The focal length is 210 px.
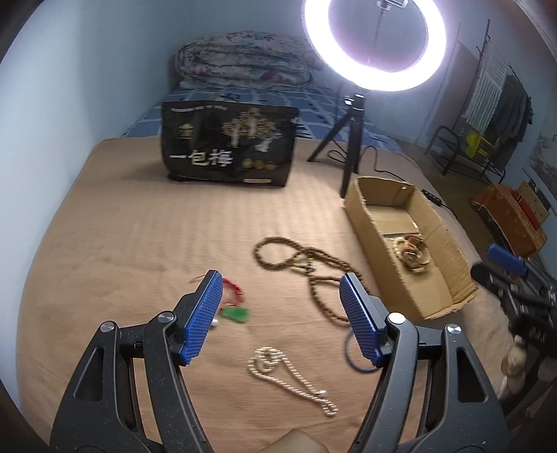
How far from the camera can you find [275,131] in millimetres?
336

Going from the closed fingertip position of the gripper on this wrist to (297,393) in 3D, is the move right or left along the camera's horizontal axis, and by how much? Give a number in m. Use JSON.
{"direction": "right", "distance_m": 0.019}

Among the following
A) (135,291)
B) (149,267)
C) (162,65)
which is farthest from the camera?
(162,65)

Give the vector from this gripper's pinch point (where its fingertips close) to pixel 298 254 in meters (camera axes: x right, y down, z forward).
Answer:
(0.026, 0.012, 0.161)

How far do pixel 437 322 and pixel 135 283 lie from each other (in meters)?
0.446

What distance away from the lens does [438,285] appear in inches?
11.24

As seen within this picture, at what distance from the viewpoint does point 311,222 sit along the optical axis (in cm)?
34.9

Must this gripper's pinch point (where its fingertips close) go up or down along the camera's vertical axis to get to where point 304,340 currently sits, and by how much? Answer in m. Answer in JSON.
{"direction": "down", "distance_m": 0.104}

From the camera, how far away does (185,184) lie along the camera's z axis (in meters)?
0.364

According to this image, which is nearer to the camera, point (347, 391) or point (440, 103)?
point (347, 391)

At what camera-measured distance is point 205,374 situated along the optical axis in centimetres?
17.5

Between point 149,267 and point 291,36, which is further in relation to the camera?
point 291,36

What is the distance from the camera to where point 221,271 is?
265 millimetres

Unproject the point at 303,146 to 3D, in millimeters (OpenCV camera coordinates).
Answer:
(63, -189, 531)

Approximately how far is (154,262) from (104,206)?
175mm

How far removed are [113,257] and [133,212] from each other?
0.091 meters

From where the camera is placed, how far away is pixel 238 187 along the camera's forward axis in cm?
38.2

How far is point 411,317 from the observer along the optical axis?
0.202m

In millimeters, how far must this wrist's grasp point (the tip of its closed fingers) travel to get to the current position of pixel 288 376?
147

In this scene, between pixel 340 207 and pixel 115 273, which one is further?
pixel 340 207

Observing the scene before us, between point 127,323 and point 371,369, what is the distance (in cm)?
30.1

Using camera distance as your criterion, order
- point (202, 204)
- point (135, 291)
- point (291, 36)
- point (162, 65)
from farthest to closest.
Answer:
1. point (291, 36)
2. point (162, 65)
3. point (202, 204)
4. point (135, 291)

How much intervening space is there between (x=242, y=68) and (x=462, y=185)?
6.697ft

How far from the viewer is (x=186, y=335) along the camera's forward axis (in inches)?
2.59

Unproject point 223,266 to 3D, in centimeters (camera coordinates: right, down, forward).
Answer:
(-7.3, 6.1, 27.0)

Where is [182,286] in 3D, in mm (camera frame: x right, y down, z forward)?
(-120, 82, 239)

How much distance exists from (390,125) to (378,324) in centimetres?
214.3
